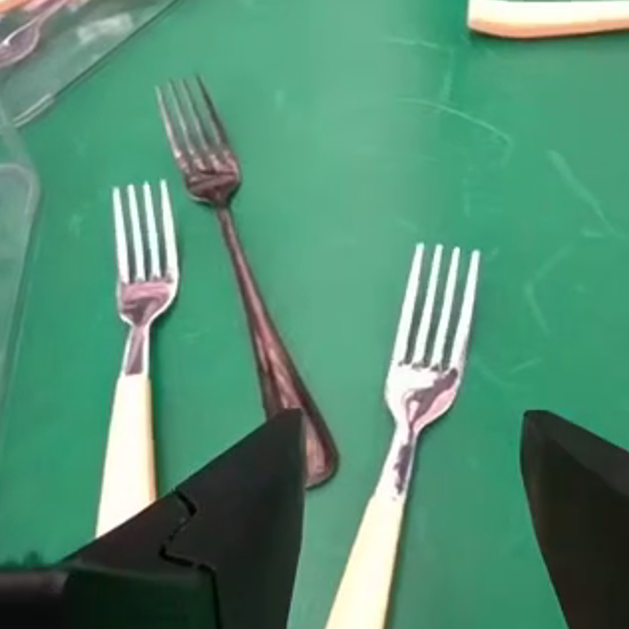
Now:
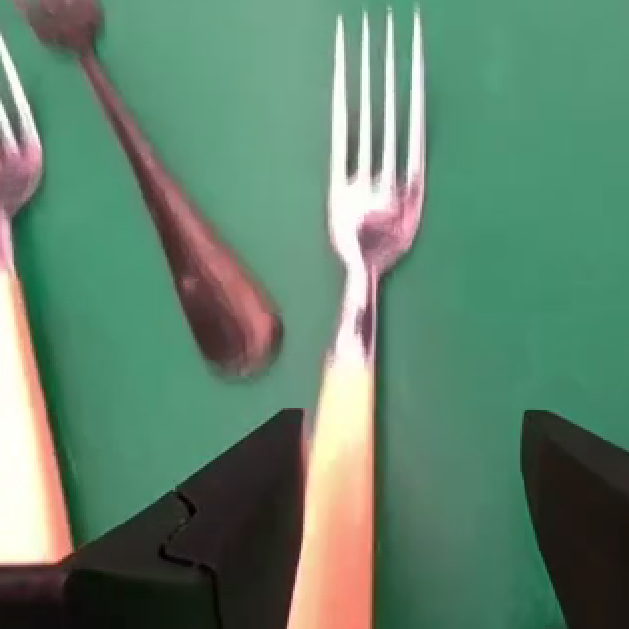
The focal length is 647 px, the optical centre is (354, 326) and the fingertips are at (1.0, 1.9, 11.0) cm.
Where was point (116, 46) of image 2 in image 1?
[246, 211]
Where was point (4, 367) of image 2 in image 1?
[131, 456]
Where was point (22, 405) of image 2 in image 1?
[142, 495]
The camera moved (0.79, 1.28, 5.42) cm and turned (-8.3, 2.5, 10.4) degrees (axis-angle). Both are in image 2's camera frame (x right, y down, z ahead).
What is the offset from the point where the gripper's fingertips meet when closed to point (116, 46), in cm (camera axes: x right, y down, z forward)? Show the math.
In image 1: (246, 211)
Lens distortion: small
Without the rotation = (246, 211) rotated by (8.3, -2.5, -10.4) degrees = (184, 135)
Shift in y = 135 - 46 = 89 px
Pixels from centre = 135 - 326 = -191 px
Depth = (focal length · move down - pixels from centre · move ahead) / shift = (647 · 1.28 - (-191) · 5.42) / 89 = (828.16 - (-1035.22)) / 89 = 1863.38 / 89 = 20.9 cm
Right of the camera = (x - centre x) · depth / focal length = (116 - 354) · 20.9 / 647 = -7.7 cm
Down from the camera = (y - centre y) · depth / focal length = (46 - 326) · 20.9 / 647 = -9.0 cm
Offset = (right, down, depth) - fingertips = (-7.7, -9.0, 20.9) - (1.0, 1.9, 11.0) = (-8.7, -10.9, 9.9) cm
Would the fingertips close on that exact spot? no
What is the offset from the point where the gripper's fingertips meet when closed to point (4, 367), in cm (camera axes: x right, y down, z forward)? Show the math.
In image 1: (131, 456)
Lens distortion: small
Without the rotation = (131, 456) rotated by (8.3, -2.5, -10.4) degrees = (123, 402)
Shift in x = 123 - 4 = 119 px
Pixels from centre = 123 - 354 = -231 px
Depth = (focal length · move right - pixels from centre · move ahead) / shift = (647 · 0.79 - (-231) · 5.42) / 119 = (511.13 - (-1252.02)) / 119 = 1763.15 / 119 = 14.8 cm
Right of the camera = (x - centre x) · depth / focal length = (4 - 354) · 14.8 / 647 = -8.0 cm
Down from the camera = (y - centre y) · depth / focal length = (367 - 326) · 14.8 / 647 = 0.9 cm
Offset = (right, down, depth) - fingertips = (-8.0, 0.9, 14.8) - (1.0, 1.9, 11.0) = (-9.0, -1.0, 3.8) cm
Would the fingertips close on that exact spot? no
